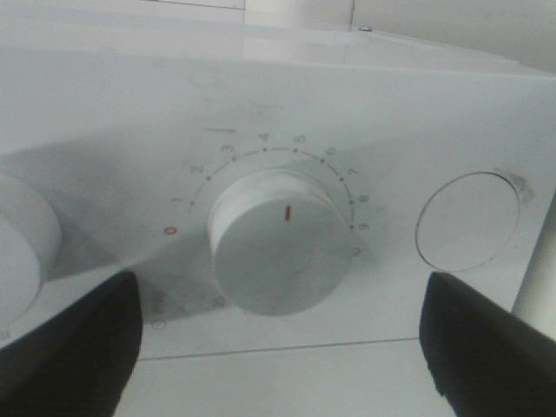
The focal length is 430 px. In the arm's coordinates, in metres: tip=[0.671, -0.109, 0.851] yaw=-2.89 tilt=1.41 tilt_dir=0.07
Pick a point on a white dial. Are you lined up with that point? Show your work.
White dial: pixel (276, 252)
Going straight down, the gripper lands at: (278, 304)
Error right in the image ~ 0.009 m
Error up in the image ~ 0.018 m
Image right, in the arm's axes = (cos(yaw), sin(yaw)) = (cos(-2.89), sin(-2.89)) = (-0.969, -0.249)
Image up, in the arm's axes = (-sin(yaw), cos(yaw)) = (0.249, -0.969)
Move = error right * image right + error up * image up = 0.009 * (-0.969, -0.249) + 0.018 * (0.249, -0.969) = (-0.004, -0.020) m
Goal = tip + move = (0.671, -0.109) + (-0.004, -0.020) = (0.667, -0.129) m
Distance to move = sqrt((-0.004)**2 + (-0.020)**2) = 0.02040 m
Lined up (within 0.02 m)? 0.02040 >= 0.02, so no
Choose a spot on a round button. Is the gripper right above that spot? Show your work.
Round button: pixel (469, 221)
Going straight down, the gripper lands at: (278, 304)
Error right in the image ~ -0.009 m, after correcting for the viewing angle (in raw pixels, the point is right of the landing spot)
Error up in the image ~ 0.019 m
Image right, in the arm's axes = (cos(yaw), sin(yaw)) = (cos(-2.89), sin(-2.89)) = (-0.969, -0.249)
Image up, in the arm's axes = (-sin(yaw), cos(yaw)) = (0.249, -0.969)
Move = error right * image right + error up * image up = -0.009 * (-0.969, -0.249) + 0.019 * (0.249, -0.969) = (0.013, -0.016) m
Goal = tip + move = (0.671, -0.109) + (0.013, -0.016) = (0.684, -0.125) m
Distance to move = sqrt(0.013**2 + (-0.016)**2) = 0.021 m
Lined up (within 0.02 m)? 0.021 >= 0.02, so no
